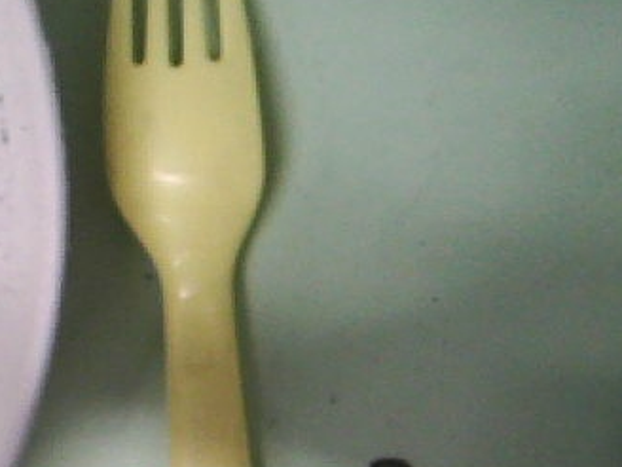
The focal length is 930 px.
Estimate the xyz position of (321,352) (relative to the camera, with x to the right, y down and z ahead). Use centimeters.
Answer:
(0.2, 2.1, 16.4)

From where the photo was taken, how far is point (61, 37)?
0.524 feet

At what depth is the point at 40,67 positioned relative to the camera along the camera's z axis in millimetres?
130

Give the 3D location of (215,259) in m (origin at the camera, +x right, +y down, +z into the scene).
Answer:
(-0.016, 0.004, 0.157)

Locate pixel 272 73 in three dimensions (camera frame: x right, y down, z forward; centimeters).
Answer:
(-0.7, -2.7, 16.0)

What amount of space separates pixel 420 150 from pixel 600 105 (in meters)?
0.030

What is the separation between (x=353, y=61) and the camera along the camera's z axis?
15.9 cm

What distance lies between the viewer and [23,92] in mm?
139

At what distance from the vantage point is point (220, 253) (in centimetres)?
15.7

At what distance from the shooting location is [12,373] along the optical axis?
0.143 m

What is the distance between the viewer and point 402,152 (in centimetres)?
16.1

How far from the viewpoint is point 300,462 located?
0.543 feet

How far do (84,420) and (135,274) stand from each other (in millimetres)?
28

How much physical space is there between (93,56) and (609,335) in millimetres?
100

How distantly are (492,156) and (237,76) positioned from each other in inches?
1.76

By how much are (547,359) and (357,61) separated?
60 millimetres

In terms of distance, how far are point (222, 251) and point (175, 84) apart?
2.9cm

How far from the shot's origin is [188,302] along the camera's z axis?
159 millimetres
